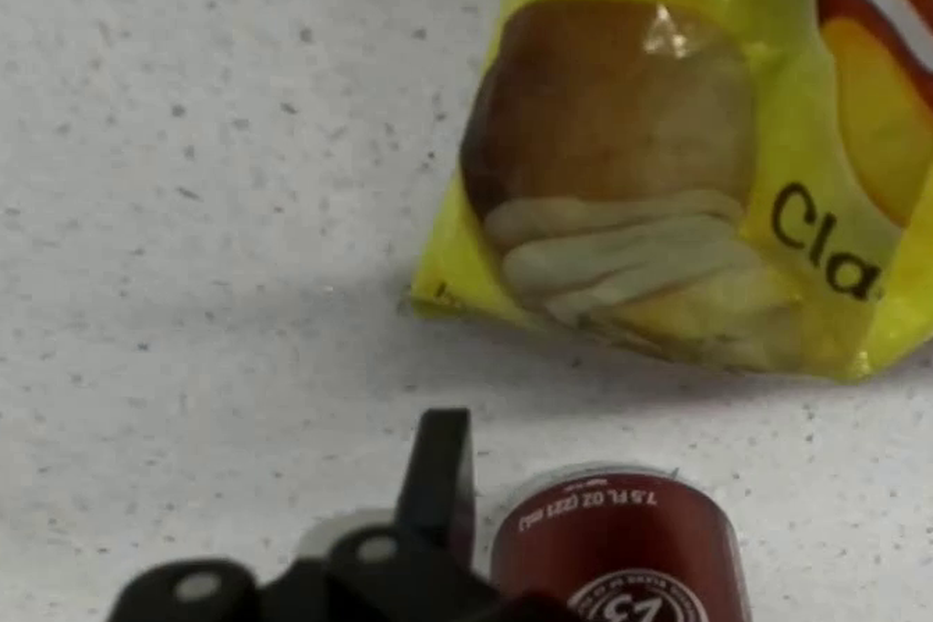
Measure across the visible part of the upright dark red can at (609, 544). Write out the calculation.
Actual size ≈ 5.4 cm
Endpoints: (520, 501), (750, 612)
Size in pixels = √((750 − 520)² + (612 − 501)²) = 255 px
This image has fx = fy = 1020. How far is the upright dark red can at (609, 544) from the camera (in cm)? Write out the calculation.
Distance from the camera = focal length × actual size ÷ size in pixels = 1020 × 5.4 ÷ 255 = 21.6 cm
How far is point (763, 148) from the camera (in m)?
0.128
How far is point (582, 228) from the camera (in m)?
0.141
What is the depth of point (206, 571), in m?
0.108
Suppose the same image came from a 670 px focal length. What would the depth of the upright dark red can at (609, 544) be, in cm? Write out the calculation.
Distance from the camera = focal length × actual size ÷ size in pixels = 670 × 5.4 ÷ 255 = 14.2 cm
